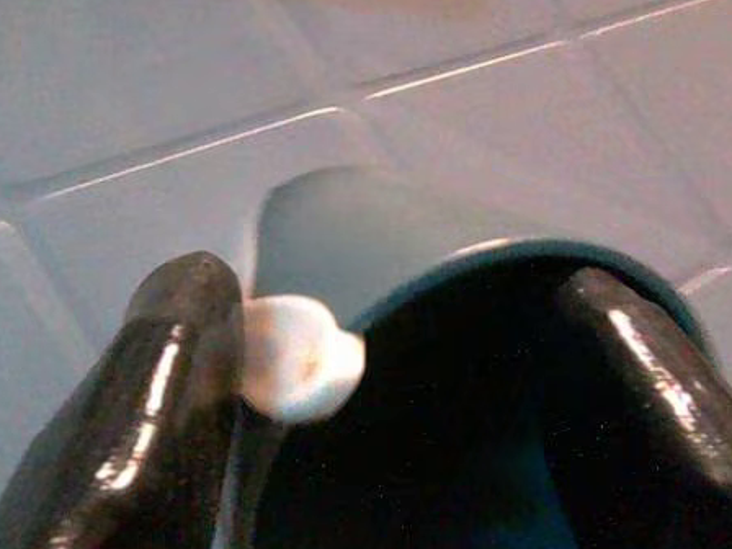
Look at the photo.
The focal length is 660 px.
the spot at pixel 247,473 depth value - 82 mm
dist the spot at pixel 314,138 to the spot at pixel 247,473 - 152 mm
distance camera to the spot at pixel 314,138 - 217 mm
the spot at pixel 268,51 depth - 220 mm
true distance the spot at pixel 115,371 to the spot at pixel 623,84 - 265 mm
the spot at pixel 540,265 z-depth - 87 mm
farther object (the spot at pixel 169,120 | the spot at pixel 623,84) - The spot at pixel 623,84
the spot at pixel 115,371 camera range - 67 mm
